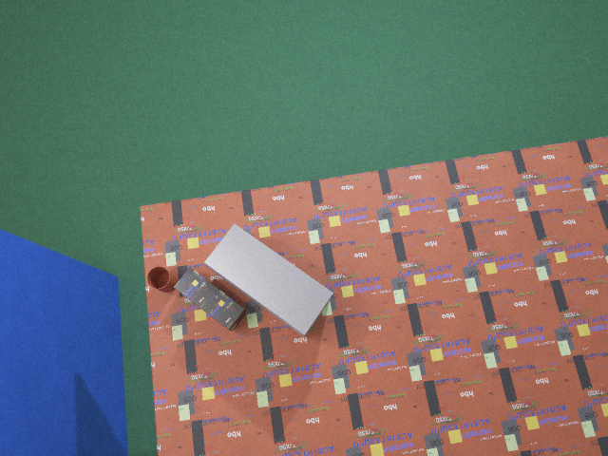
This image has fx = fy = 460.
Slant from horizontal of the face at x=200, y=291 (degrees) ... 0
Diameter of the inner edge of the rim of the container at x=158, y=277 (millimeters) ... 48
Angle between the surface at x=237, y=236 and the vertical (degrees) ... 90
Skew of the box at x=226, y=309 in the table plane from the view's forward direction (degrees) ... 54
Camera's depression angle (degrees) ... 75
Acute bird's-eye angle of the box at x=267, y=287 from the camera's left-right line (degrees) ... 35
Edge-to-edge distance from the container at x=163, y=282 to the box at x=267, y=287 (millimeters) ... 88
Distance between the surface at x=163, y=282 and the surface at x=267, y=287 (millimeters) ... 284
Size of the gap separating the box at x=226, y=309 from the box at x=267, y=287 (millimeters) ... 24
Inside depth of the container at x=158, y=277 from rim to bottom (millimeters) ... 67
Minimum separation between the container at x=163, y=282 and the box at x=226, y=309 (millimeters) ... 12
